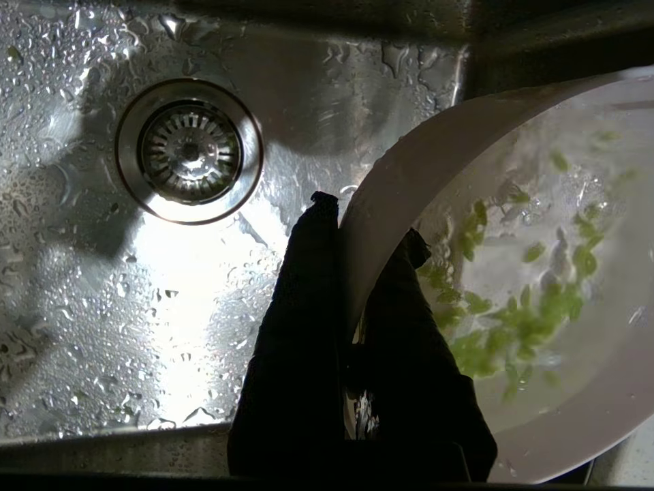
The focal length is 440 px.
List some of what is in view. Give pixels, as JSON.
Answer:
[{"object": "bowl", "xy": [646, 355]}]

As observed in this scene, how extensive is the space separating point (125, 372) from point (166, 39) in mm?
301

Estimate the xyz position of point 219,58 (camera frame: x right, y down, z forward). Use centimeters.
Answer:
(-8.9, -15.5, 36.4)

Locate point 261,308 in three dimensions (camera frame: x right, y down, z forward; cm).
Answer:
(-6.5, 6.2, 43.5)

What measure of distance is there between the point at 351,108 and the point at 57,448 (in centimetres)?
42.4

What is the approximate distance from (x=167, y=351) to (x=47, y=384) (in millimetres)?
112

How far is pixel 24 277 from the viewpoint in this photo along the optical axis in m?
0.364

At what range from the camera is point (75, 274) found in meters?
0.376

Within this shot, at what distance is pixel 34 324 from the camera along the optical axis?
1.238 ft

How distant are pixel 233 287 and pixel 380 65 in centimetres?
24.5

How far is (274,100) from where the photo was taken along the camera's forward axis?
385mm

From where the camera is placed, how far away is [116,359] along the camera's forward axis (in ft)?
1.337

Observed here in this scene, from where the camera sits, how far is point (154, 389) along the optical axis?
1.399 ft

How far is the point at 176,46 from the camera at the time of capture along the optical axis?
35.1 cm

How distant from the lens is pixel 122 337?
0.404 metres
